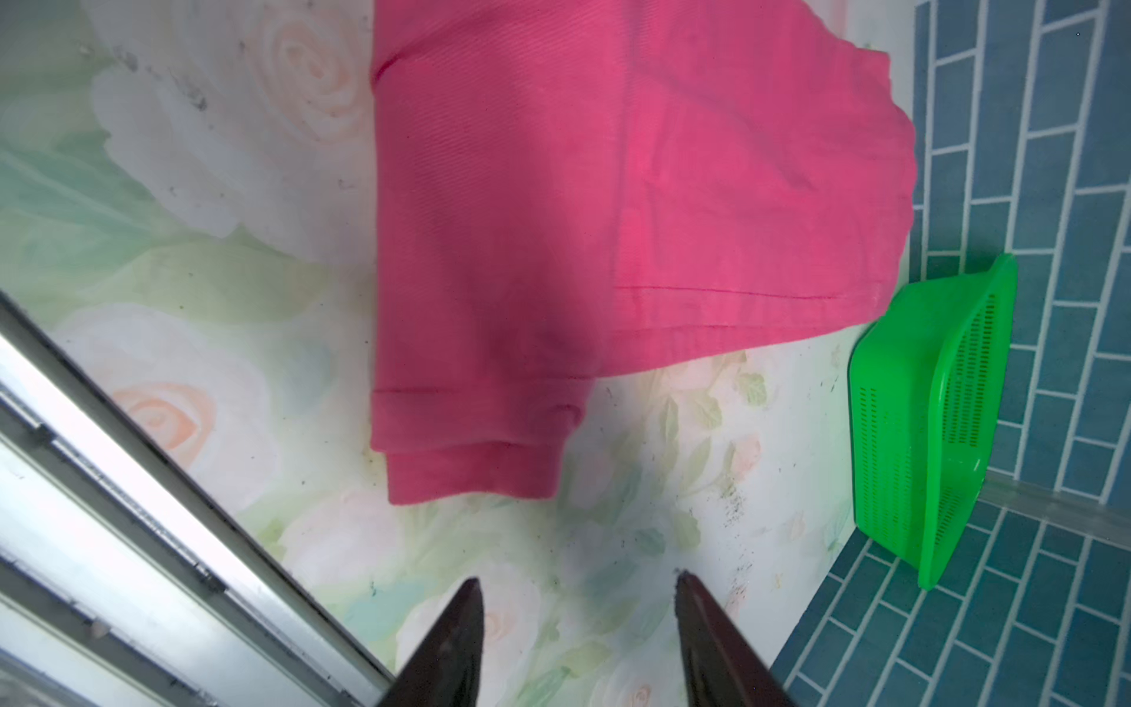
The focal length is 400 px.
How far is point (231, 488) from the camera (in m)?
0.159
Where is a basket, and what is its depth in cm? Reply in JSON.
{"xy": [928, 359], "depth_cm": 41.5}
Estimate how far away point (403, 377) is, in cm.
16.3
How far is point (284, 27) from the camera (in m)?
0.145
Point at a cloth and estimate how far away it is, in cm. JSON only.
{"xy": [645, 168], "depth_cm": 22.3}
